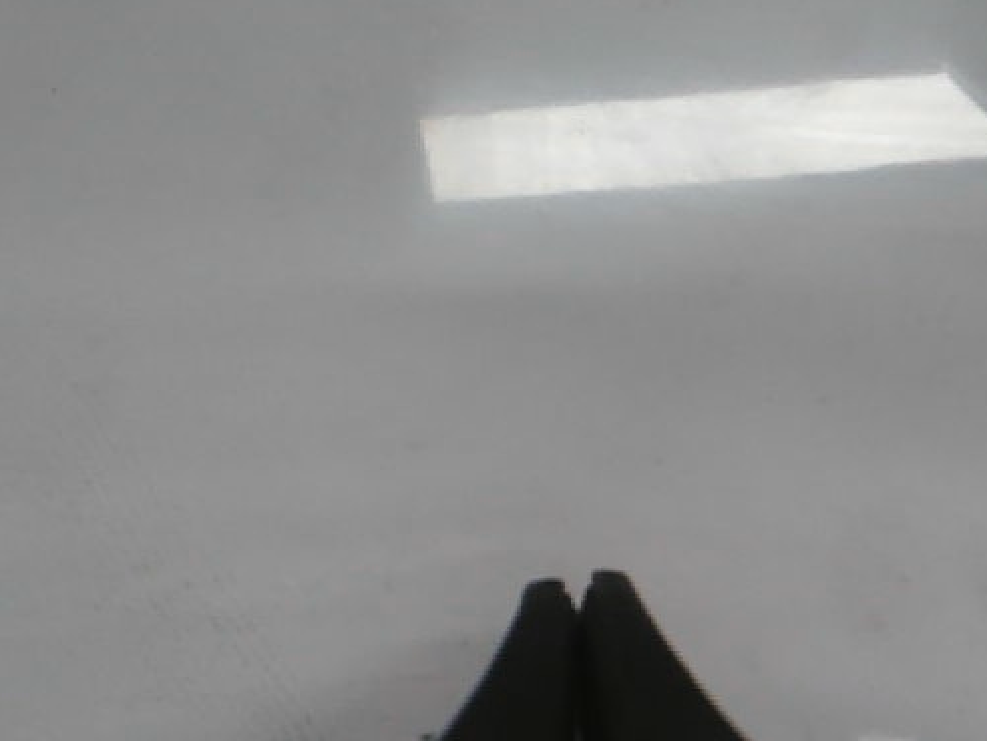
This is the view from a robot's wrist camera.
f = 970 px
How far does the arm still need to advance before the fingertips are even with the whiteboard near [233, 427]? About 4.5 cm.
how much do i slide the jaws over and up or down so they're lined up on the whiteboard near [233, 427] 5.5 cm to the left and 1.0 cm up.
